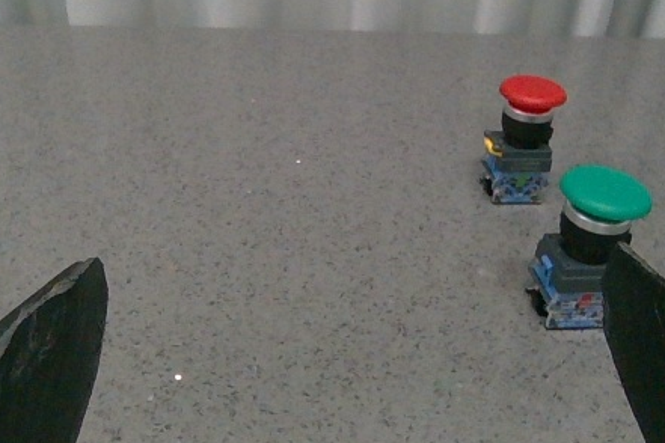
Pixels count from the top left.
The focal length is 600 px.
### How far does the red-capped button sit to either side of the jaws? [cm]
Right: 13 cm

### Is the red-capped button still farther away than 20 cm along the line the tool tip is pointing?
Yes

